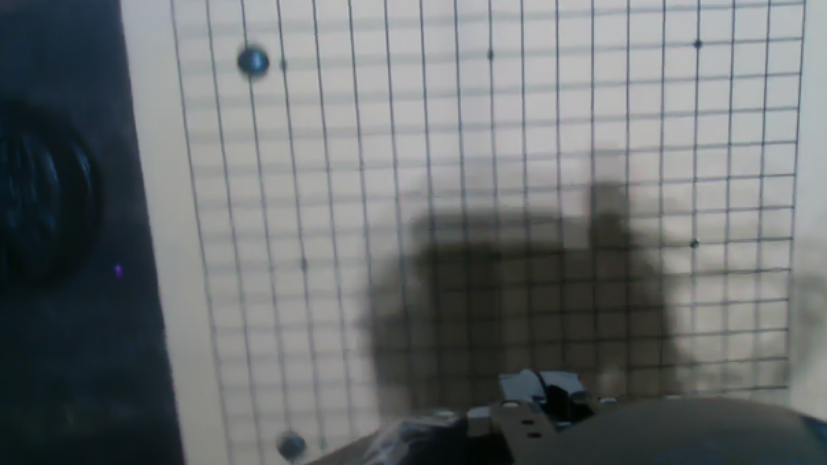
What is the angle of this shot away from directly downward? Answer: 9°.
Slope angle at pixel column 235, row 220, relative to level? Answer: 0°.
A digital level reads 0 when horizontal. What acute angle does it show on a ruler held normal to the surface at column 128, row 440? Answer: 90°.
